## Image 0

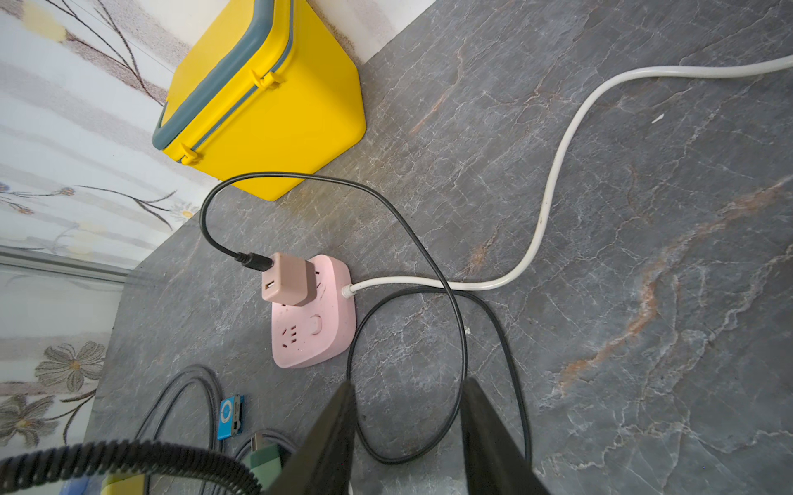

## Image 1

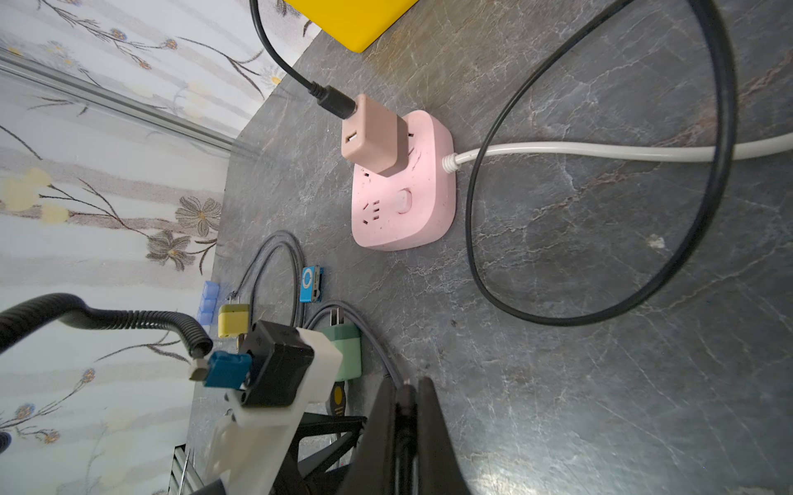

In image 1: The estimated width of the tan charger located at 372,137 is 5 cm.
